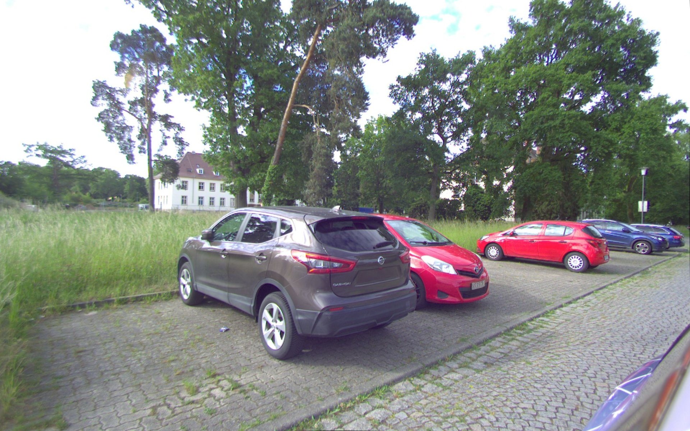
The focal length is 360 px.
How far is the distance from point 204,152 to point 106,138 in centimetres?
1620

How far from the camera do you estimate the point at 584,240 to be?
10574 mm

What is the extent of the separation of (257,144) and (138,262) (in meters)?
24.7

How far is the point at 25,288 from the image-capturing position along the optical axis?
17.2 feet

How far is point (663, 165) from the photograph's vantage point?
2341 inches

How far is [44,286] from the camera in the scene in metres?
5.46

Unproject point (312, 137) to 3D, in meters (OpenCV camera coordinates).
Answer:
(-2.14, -5.47, 27.56)

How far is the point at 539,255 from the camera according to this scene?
11.5 metres

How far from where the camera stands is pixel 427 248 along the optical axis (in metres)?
5.95

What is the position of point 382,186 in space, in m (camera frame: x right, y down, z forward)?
(7.25, -4.10, 60.81)

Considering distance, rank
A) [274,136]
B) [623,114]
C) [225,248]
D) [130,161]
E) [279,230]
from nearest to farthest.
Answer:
[279,230] < [225,248] < [274,136] < [623,114] < [130,161]

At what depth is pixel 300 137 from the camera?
32311 mm

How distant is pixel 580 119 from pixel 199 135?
36.9 m

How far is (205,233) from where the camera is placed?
5160 millimetres

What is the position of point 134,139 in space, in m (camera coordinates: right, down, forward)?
(-24.24, -8.13, 41.91)

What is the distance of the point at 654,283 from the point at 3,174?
10918 centimetres

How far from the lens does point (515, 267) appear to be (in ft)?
35.4

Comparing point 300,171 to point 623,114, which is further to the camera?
point 623,114

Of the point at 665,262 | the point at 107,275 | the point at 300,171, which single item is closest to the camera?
the point at 107,275

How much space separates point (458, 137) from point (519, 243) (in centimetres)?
3006

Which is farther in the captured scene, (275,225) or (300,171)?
(300,171)

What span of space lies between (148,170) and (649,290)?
143ft

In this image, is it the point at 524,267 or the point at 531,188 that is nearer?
the point at 524,267
